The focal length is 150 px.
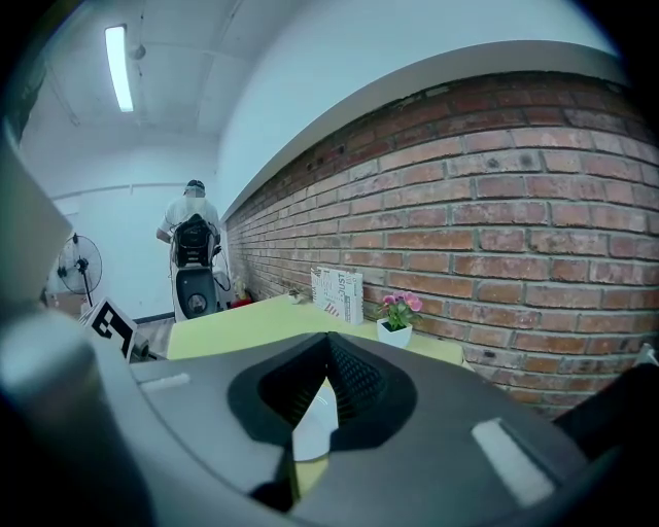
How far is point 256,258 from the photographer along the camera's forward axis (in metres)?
1.251

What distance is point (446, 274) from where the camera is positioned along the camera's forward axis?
33.9cm

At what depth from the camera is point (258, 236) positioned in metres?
1.157

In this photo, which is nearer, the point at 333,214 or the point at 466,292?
the point at 466,292

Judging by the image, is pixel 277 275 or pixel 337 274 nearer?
pixel 337 274

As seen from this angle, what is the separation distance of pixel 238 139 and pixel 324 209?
1213 mm

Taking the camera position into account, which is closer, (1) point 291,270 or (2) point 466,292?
(2) point 466,292

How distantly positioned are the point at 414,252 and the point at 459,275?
0.426 feet

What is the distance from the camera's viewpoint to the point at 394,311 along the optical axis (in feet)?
1.112

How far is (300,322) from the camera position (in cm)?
53.6

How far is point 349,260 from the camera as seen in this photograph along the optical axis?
0.556m

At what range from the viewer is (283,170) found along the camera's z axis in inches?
31.38

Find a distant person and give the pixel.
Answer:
(193, 208)

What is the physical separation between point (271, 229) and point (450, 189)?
0.962m

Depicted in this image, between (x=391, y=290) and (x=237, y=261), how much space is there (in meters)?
1.949

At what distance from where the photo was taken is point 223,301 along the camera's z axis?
68.85 inches

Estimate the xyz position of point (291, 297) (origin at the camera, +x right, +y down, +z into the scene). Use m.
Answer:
(-0.177, 0.172, 0.684)

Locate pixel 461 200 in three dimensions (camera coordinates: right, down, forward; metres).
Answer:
(0.308, -0.142, 0.290)

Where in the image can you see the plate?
[312,431]
